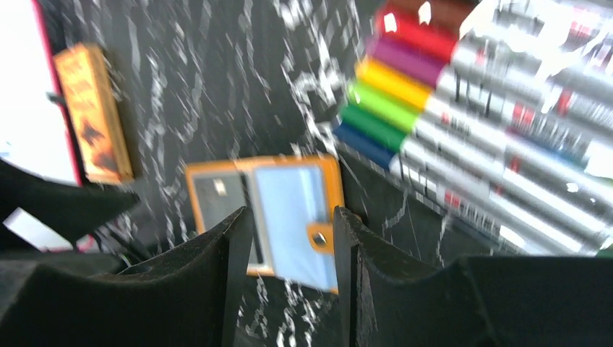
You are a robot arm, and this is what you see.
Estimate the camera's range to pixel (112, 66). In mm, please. About 385 millimetres.
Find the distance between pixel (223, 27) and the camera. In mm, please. 248 millimetres.
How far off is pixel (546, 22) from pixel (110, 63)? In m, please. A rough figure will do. Straight line: 0.44 metres.
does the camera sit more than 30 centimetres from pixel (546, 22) No.
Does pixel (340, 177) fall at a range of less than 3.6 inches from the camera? No.
